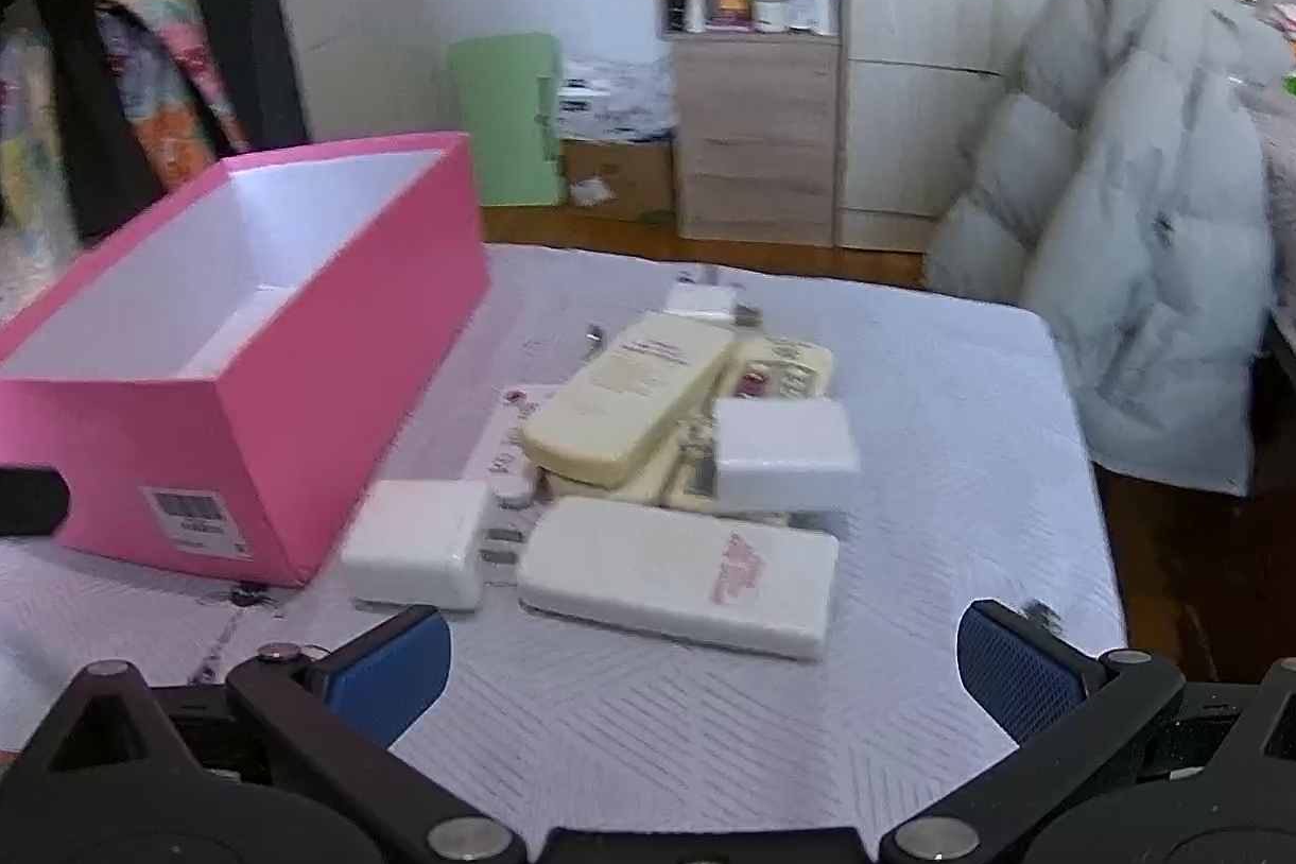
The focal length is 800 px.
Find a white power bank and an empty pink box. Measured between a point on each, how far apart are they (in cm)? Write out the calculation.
White power bank: pixel (681, 573), depth ≈ 29.8 cm
Empty pink box: pixel (289, 377), depth ≈ 28.6 cm
Difference across the image ≈ 17.4 cm
Depth difference = 29.8 − 28.6 = 1.2 cm
Distance = √(difference across the image² + depth difference²) = √(17.4² + 1.2²) = 17.4 cm
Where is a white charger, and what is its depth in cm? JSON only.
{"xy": [421, 541], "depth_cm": 29.1}
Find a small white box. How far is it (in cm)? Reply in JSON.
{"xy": [788, 451], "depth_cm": 31.4}
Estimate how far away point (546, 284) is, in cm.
51.7
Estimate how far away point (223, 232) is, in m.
0.487
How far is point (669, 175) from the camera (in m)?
2.296
